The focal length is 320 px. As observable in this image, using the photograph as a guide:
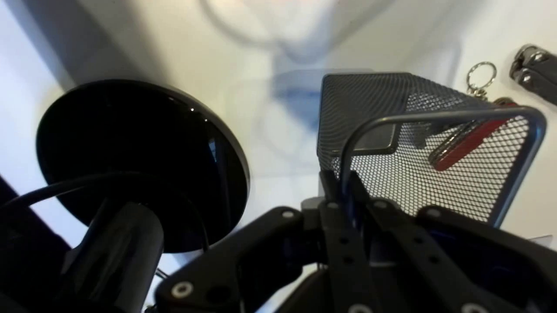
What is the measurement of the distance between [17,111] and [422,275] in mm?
336

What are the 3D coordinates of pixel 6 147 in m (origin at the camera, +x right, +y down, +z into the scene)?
(-0.254, -0.011, 0.297)

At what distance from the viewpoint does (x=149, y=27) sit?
24.4 cm

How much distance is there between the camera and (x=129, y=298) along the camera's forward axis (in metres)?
0.212

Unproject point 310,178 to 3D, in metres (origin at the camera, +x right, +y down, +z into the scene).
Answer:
(0.031, 0.021, 0.338)

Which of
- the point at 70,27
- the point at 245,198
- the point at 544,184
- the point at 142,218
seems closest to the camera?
the point at 70,27

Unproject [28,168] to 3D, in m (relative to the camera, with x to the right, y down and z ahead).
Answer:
(-0.245, 0.010, 0.311)

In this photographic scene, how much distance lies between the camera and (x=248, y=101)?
0.928 ft

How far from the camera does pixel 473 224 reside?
0.370ft

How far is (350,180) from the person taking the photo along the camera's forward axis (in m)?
0.153

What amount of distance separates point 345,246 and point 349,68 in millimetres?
207

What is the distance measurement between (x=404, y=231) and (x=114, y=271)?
0.648 feet

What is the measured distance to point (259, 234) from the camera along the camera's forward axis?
0.108 meters

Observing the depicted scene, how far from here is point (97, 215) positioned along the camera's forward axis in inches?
10.44

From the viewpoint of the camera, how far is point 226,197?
1.057ft

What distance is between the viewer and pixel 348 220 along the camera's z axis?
0.116 m

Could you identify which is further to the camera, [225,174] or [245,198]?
[245,198]

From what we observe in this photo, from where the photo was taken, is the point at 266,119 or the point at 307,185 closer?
the point at 266,119

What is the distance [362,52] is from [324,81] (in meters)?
0.038

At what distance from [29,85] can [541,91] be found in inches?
17.06

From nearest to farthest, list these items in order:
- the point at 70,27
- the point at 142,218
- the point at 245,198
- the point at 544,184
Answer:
the point at 70,27
the point at 142,218
the point at 245,198
the point at 544,184

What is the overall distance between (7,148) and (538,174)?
1.770 ft

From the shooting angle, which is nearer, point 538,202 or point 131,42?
point 131,42
